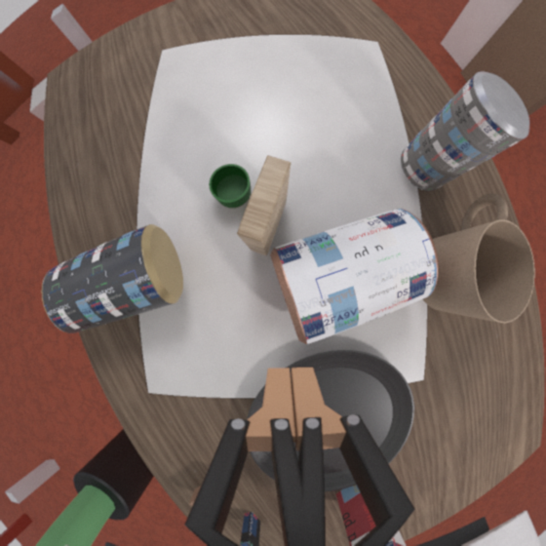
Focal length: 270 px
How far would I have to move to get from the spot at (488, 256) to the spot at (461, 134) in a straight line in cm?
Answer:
13
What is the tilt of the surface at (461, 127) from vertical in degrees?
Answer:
0
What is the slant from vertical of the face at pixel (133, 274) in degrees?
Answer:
79
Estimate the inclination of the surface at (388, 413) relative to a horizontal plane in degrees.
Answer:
2
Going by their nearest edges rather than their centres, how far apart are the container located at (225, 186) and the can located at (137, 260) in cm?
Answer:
5
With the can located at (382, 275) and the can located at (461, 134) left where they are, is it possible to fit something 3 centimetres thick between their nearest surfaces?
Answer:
yep
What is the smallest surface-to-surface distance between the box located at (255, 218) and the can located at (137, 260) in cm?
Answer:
6
